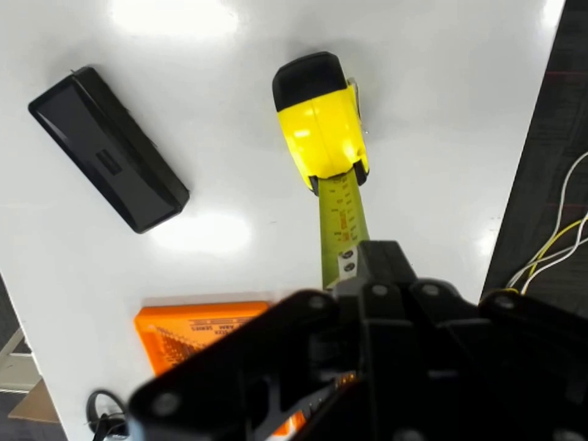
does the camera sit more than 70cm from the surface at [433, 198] No.
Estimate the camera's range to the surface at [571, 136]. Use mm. Roughly 1361mm.
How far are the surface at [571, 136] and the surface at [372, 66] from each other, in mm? Roughly 1318mm.
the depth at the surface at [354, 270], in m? Roughly 0.177m.
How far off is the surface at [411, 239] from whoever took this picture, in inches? Roughly 15.2in.
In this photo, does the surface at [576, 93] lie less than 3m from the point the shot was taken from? Yes.
